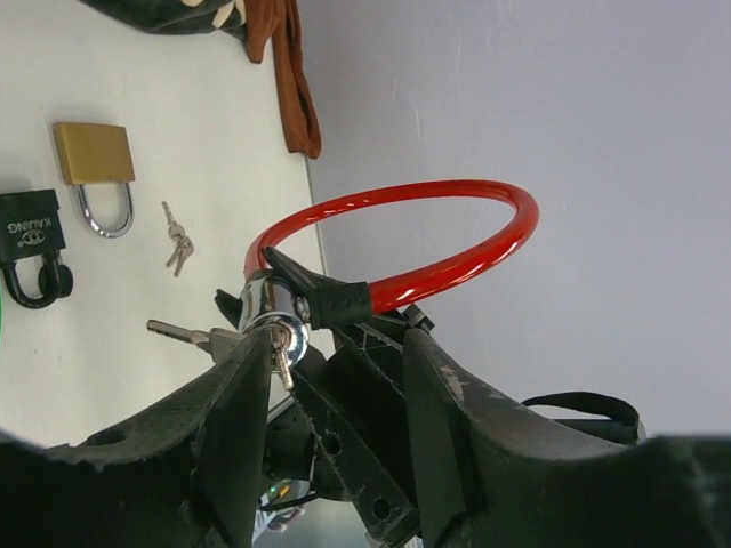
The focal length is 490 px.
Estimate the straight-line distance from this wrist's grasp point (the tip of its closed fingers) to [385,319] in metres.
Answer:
0.098

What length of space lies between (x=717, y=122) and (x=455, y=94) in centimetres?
34.1

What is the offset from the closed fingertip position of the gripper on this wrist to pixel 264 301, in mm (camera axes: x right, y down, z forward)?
(-28, -9, 29)

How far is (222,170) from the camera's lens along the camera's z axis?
23.25 inches

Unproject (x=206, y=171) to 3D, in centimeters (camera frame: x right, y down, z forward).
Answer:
(-18.6, -11.9, 56.4)

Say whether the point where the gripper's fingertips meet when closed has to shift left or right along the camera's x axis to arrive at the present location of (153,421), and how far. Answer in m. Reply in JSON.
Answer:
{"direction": "left", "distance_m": 0.026}

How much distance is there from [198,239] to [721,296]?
680 millimetres

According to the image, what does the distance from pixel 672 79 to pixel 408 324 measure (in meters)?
0.612

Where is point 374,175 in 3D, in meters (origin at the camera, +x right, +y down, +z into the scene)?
(0.013, -0.165, 0.825)

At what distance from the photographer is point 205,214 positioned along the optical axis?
21.90 inches

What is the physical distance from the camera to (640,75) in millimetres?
664

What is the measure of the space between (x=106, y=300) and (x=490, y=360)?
58.6 centimetres

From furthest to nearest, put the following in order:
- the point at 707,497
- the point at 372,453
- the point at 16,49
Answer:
1. the point at 16,49
2. the point at 372,453
3. the point at 707,497

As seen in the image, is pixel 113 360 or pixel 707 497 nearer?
pixel 707 497

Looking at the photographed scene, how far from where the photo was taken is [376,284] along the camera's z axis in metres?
0.207

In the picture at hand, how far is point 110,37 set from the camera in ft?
1.487

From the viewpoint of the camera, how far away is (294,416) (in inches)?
25.80

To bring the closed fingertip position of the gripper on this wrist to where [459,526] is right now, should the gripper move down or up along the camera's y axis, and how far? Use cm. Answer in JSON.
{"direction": "down", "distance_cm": 2.0}

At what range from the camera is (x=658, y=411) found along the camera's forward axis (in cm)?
73.2

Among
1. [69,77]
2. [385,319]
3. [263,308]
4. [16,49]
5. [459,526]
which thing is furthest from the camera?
[69,77]

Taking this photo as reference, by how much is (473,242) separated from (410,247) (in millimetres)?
103

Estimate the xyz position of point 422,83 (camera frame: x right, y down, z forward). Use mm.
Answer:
(86, -295, 770)

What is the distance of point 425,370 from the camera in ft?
0.353

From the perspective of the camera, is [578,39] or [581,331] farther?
[581,331]

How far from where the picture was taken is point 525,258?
76.0 centimetres

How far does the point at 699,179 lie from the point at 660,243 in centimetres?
9.3

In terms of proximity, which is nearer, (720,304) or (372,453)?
(372,453)
